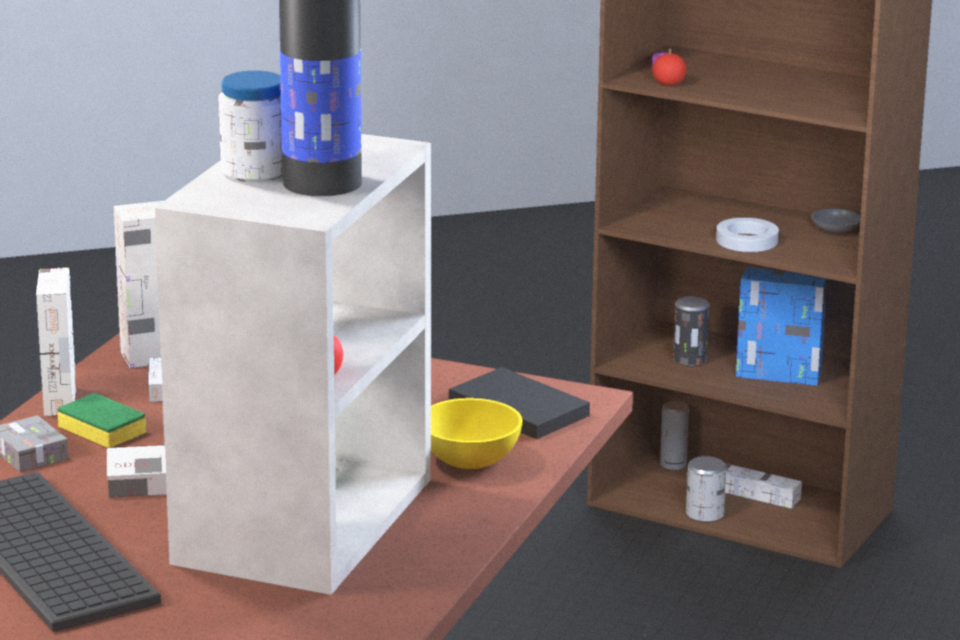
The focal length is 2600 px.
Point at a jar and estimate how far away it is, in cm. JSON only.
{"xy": [251, 126], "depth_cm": 287.1}
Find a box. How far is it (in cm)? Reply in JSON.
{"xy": [55, 339], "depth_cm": 332.4}
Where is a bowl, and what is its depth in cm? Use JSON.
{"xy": [473, 432], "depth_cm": 329.1}
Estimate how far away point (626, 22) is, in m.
4.835
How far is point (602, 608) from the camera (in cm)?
474.8
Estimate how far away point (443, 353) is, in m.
5.816
